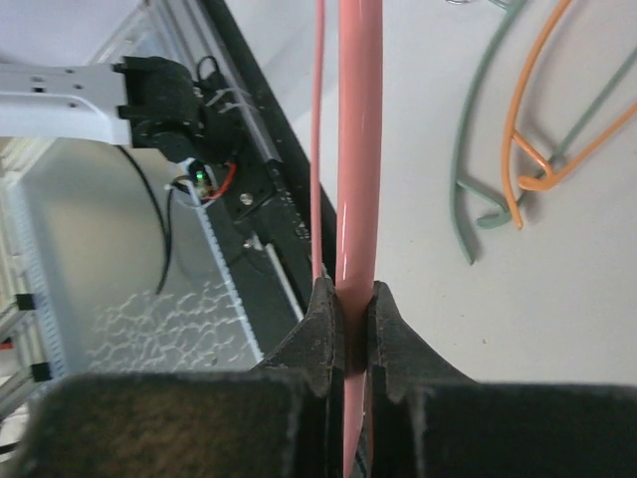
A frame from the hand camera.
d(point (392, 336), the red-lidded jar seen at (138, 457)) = Not in view.
